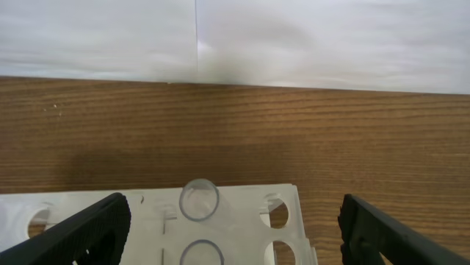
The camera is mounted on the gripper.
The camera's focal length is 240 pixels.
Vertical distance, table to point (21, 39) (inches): 1.9
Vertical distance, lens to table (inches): 8.9
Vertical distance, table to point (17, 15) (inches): 3.0
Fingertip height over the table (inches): 5.0
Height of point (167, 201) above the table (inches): 3.6
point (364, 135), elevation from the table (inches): 0.0
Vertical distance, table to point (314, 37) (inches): 2.9
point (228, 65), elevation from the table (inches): 1.2
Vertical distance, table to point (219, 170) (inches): 0.0
